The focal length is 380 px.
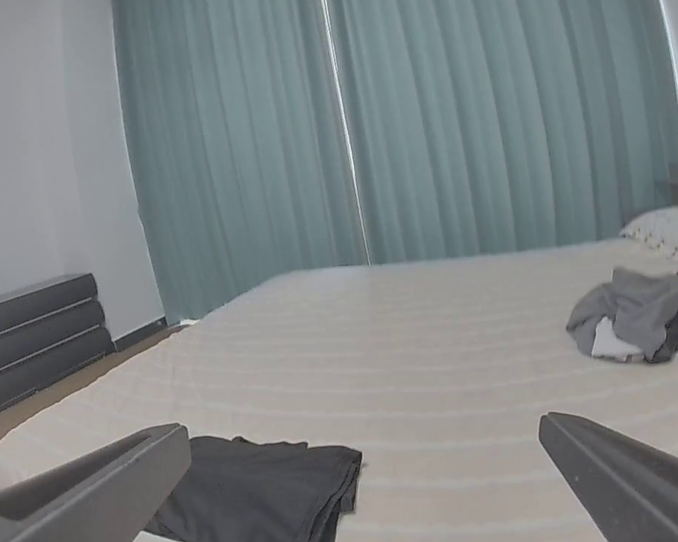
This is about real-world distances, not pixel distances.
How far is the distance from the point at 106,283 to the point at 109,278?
34 millimetres

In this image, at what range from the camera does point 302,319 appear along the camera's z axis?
1.21 m

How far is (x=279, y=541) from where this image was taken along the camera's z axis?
404mm

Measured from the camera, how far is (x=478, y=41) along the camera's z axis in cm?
160.3

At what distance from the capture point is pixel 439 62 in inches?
66.76

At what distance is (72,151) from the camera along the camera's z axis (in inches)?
82.75

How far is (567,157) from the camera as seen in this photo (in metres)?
1.63

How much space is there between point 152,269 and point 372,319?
217.5 cm

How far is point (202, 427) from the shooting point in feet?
2.25

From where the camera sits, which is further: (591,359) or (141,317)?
(141,317)

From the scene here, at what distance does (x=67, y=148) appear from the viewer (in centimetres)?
210.1

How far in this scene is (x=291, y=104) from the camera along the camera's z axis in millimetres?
2018

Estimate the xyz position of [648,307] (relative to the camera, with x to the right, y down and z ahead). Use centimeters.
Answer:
(55.6, 7.7, 58.0)

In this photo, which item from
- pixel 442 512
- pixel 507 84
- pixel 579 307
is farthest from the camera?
pixel 507 84

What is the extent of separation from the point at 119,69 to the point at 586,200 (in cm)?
312.4

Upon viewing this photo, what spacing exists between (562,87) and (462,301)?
1263mm

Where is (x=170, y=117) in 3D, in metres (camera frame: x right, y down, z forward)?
(-1.127, -0.995, 2.320)

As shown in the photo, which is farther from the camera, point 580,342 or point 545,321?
point 545,321

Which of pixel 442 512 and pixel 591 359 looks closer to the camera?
pixel 442 512

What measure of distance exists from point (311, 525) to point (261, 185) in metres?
2.02

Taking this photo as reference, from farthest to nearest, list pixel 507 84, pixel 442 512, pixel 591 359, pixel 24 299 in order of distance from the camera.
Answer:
1. pixel 24 299
2. pixel 507 84
3. pixel 591 359
4. pixel 442 512

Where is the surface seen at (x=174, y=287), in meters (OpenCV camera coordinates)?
(-1.179, 0.128, 2.673)

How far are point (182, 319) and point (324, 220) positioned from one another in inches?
53.68
